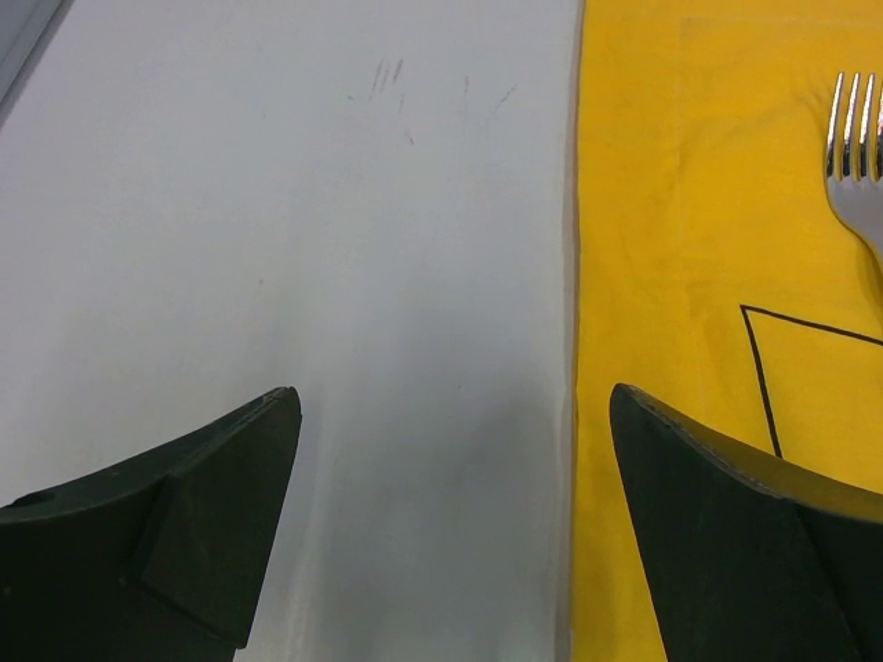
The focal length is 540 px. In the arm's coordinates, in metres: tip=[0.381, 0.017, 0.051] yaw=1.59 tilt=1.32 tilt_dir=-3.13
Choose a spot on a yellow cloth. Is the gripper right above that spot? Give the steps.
Yellow cloth: pixel (707, 219)
Going straight down, the gripper lands at: (452, 434)
Error right in the picture ~ 0.101 m
Error up in the picture ~ 0.085 m
Picture right, in the arm's axes = (cos(yaw), sin(yaw)) = (cos(1.59), sin(1.59)) = (-0.019, 1.000)
Picture up, in the arm's axes = (-sin(yaw), cos(yaw)) = (-1.000, -0.019)
Move = error right * picture right + error up * picture up = 0.101 * (-0.019, 1.000) + 0.085 * (-1.000, -0.019) = (-0.087, 0.099) m
New position = tip + move = (0.381, 0.017) + (-0.087, 0.099) = (0.294, 0.116) m
Distance to move = sqrt((-0.087)**2 + 0.099**2) = 0.132 m
Lined up (within 0.02 m)? 0.132 >= 0.02, so no
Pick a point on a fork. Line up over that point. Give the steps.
Fork: pixel (853, 189)
Going straight down, the gripper lands at: (452, 434)
Error right in the picture ~ 0.161 m
Error up in the picture ~ 0.098 m
Picture right, in the arm's axes = (cos(yaw), sin(yaw)) = (cos(1.59), sin(1.59)) = (-0.019, 1.000)
Picture up, in the arm's axes = (-sin(yaw), cos(yaw)) = (-1.000, -0.019)
Move = error right * picture right + error up * picture up = 0.161 * (-0.019, 1.000) + 0.098 * (-1.000, -0.019) = (-0.101, 0.159) m
New position = tip + move = (0.381, 0.017) + (-0.101, 0.159) = (0.280, 0.176) m
Distance to move = sqrt((-0.101)**2 + 0.159**2) = 0.188 m
Already lined up (within 0.02 m)? 0.188 >= 0.02, so no
